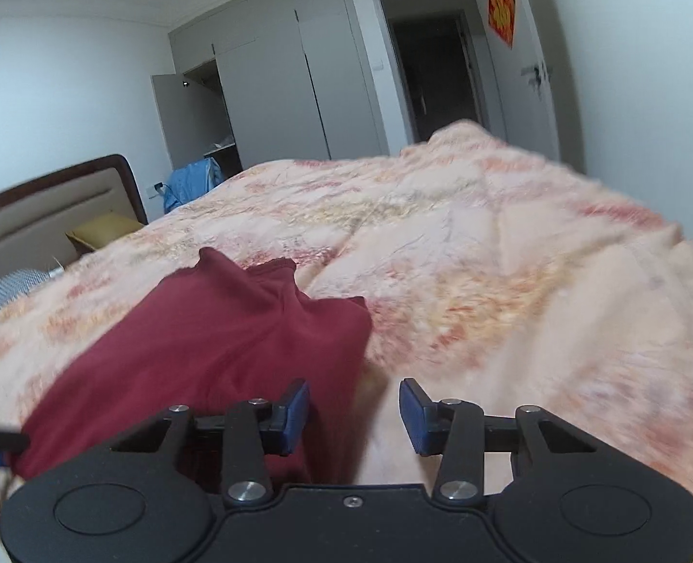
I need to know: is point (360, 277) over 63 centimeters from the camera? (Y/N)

N

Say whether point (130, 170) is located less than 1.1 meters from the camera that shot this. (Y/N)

N

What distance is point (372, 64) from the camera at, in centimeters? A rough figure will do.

255 centimeters

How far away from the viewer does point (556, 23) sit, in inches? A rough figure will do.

67 inches

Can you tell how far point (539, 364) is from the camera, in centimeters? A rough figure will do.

18 centimeters

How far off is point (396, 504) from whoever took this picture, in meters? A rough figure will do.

0.05 meters

